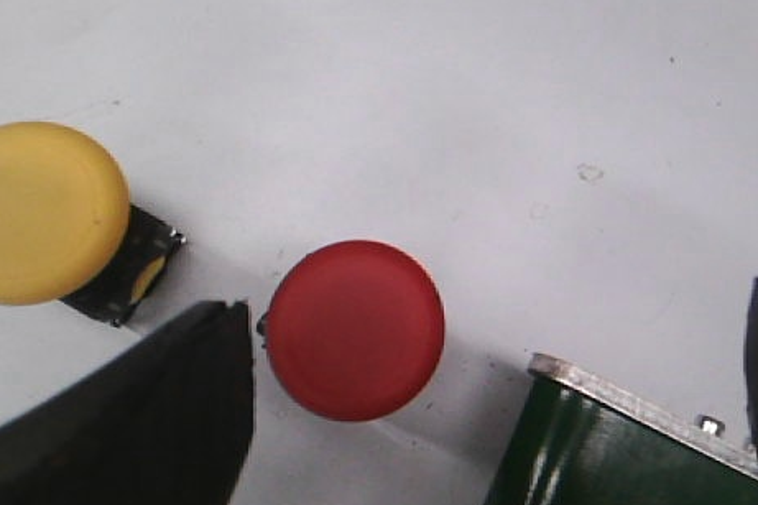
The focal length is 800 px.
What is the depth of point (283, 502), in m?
0.23
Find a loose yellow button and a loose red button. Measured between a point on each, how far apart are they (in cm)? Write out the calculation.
Loose yellow button: at (36, 211), depth ~ 16.7 cm
Loose red button: at (355, 329), depth ~ 17.5 cm
Difference in the image plane ~ 6.9 cm
Depth difference = 17.5 - 16.7 = 0.8 cm
Total distance = sqrt(difference in the image plane**2 + depth difference**2) = sqrt(6.9**2 + 0.8**2) = 6.9 cm
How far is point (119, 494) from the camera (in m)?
0.08
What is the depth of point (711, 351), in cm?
26.8
